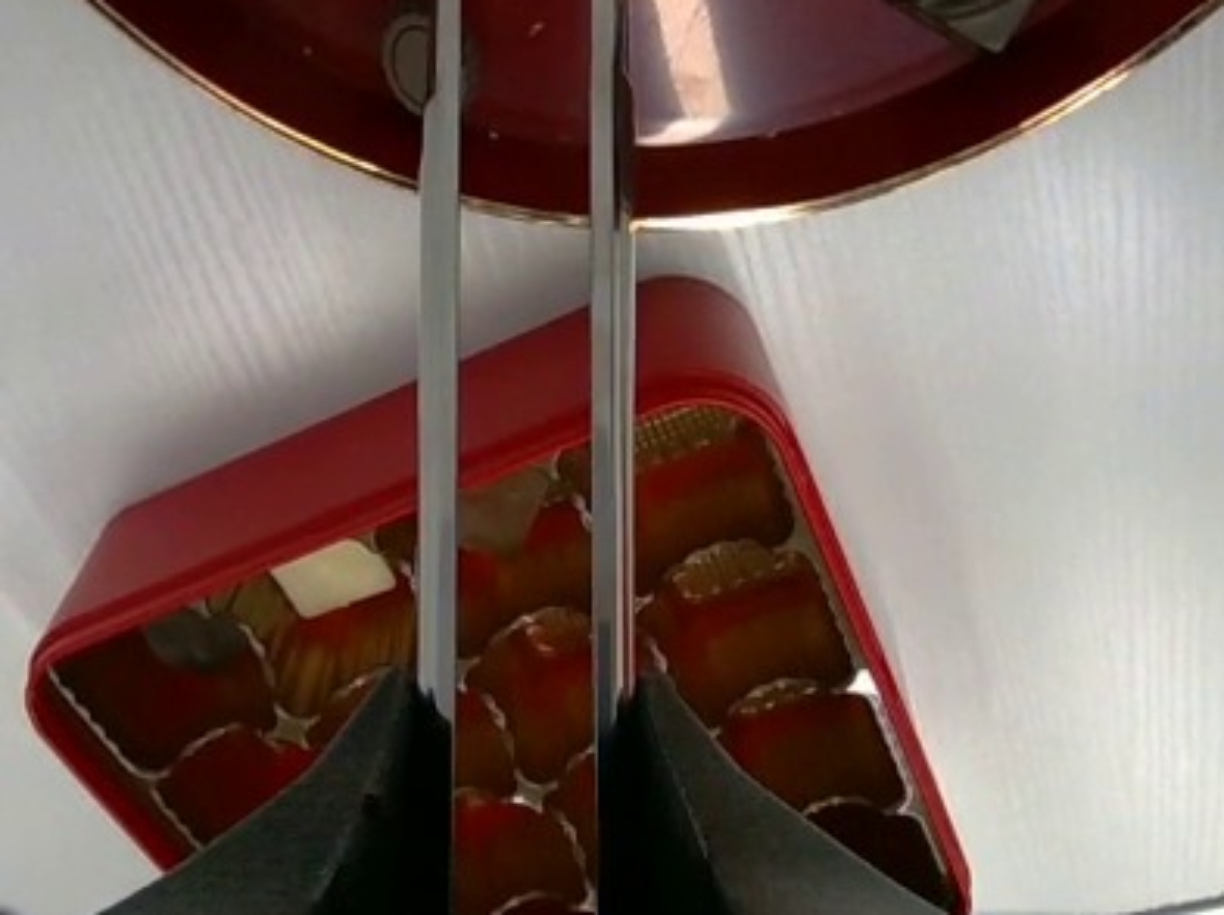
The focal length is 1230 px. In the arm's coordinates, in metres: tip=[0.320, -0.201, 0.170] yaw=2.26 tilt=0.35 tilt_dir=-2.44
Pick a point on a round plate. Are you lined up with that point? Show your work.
Round plate: at (792, 94)
Spot straight below the gripper: (532, 284)
Offset right in the picture: about 0.054 m
Offset up in the picture: about 0.044 m
Picture right, in the arm's axes = (cos(yaw), sin(yaw)) = (cos(2.26), sin(2.26)) = (-0.636, 0.772)
Picture up, in the arm's axes = (-sin(yaw), cos(yaw)) = (-0.772, -0.636)
Move = offset right * picture right + offset up * picture up = 0.054 * (-0.636, 0.772) + 0.044 * (-0.772, -0.636) = (-0.068, 0.014) m
Target = tip + move = (0.320, -0.201) + (-0.068, 0.014) = (0.252, -0.187) m
Length of the move = sqrt((-0.068)^2 + 0.014^2) = 0.069 m
Lined up (within 0.02 m)? 0.069 >= 0.02, so no
